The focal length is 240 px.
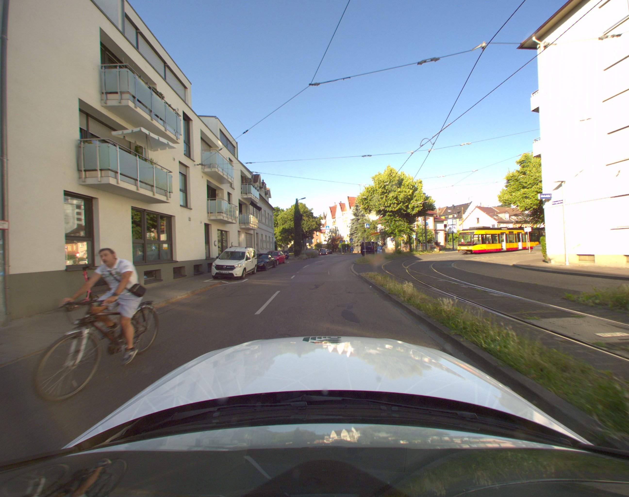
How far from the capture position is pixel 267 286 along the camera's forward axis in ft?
34.3

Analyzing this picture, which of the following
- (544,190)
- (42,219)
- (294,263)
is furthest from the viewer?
(294,263)

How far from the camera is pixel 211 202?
15992 mm

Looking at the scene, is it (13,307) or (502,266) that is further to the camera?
(502,266)

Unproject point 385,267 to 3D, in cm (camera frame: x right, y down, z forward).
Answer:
(475, 141, 1683)

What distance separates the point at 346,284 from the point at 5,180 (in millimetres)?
10209

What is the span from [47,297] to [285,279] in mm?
8211

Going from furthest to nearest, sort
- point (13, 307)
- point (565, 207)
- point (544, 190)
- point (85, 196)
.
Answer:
point (544, 190) > point (565, 207) > point (85, 196) > point (13, 307)

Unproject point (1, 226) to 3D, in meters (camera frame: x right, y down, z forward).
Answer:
(-7.07, -0.45, 5.24)

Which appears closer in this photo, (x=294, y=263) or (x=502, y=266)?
(x=502, y=266)

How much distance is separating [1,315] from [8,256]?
133cm

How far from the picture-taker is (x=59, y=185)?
6917 mm

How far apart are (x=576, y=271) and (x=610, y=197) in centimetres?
408

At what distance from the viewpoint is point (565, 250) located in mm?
12987

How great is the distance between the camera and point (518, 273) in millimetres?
10738

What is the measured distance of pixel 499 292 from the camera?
6921 millimetres

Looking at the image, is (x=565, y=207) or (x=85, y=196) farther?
(x=565, y=207)

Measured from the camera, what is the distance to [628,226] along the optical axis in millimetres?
10506

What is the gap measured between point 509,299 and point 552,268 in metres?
8.69

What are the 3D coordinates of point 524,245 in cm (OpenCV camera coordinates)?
(2899, -24, 3323)

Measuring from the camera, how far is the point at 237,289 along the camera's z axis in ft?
34.2

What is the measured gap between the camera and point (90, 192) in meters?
7.68

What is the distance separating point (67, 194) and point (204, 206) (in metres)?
8.72
